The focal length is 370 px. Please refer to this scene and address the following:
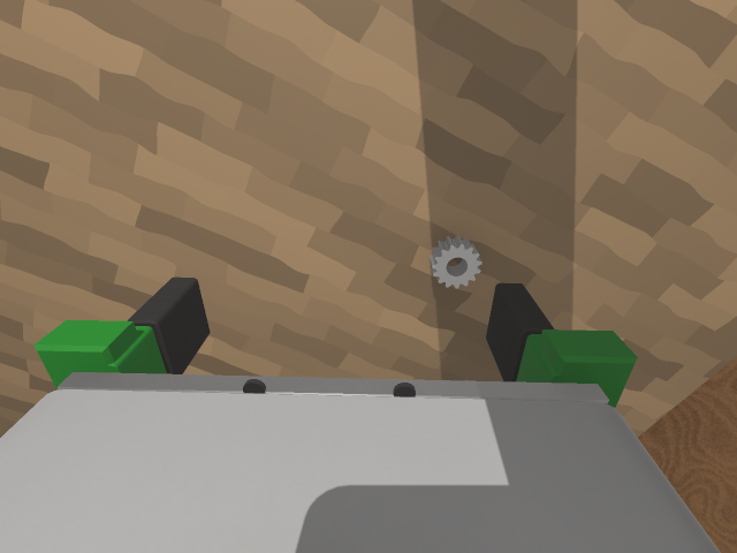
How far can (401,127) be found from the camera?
17.9 centimetres

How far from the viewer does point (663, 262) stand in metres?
0.209

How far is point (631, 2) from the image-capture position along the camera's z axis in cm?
15.5

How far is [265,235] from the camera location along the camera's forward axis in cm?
20.7

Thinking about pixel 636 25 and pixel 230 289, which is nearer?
pixel 636 25

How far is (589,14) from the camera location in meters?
0.157

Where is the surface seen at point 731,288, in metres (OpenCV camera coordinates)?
(0.211, 0.007, 0.216)

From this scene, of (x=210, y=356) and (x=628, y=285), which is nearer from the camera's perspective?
(x=628, y=285)

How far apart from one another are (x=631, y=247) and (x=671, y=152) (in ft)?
0.165

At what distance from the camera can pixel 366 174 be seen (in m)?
0.190

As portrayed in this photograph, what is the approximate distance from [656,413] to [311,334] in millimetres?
250

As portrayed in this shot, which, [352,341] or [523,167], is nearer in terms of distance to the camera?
[523,167]

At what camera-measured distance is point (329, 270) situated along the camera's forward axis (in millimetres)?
216

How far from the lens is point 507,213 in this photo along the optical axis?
19.8 centimetres

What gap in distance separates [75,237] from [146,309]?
0.485 ft

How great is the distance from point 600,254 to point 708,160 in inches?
2.50

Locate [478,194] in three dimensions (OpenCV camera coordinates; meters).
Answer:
(0.057, -0.043, 0.193)
